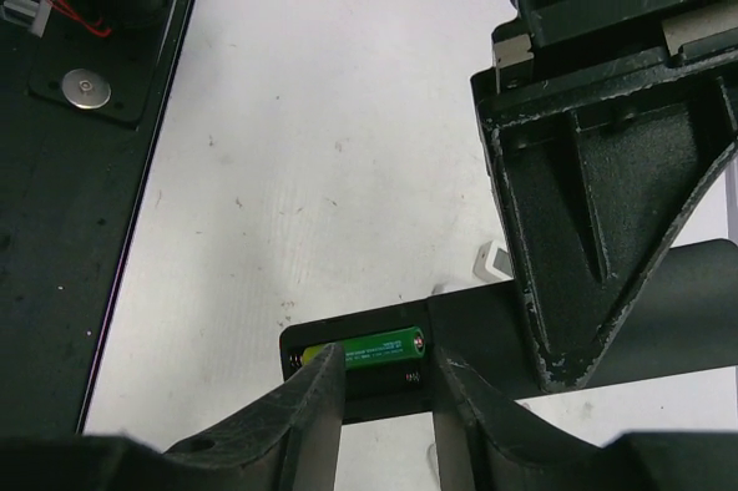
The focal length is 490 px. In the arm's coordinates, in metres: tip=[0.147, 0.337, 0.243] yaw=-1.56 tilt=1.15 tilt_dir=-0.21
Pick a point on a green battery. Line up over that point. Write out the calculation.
Green battery: pixel (397, 345)
Where the gripper would land: (370, 362)
Gap right in the picture ≈ 0.007 m
Gap up in the picture ≈ 0.005 m
Picture right, in the arm's axes = (cos(yaw), sin(yaw)) = (cos(-1.56), sin(-1.56)) = (0.011, -1.000)
Picture up, in the arm's axes = (-sin(yaw), cos(yaw)) = (1.000, 0.011)
Move = gap right * picture right + gap up * picture up = 0.007 * (0.011, -1.000) + 0.005 * (1.000, 0.011) = (0.005, -0.007) m
Goal = tip + move = (0.147, 0.337) + (0.005, -0.007) = (0.152, 0.330) m
Distance to move = sqrt(0.005^2 + (-0.007)^2) = 0.009 m
Lined up to begin with (within 0.02 m)? 0.009 < 0.02, so yes
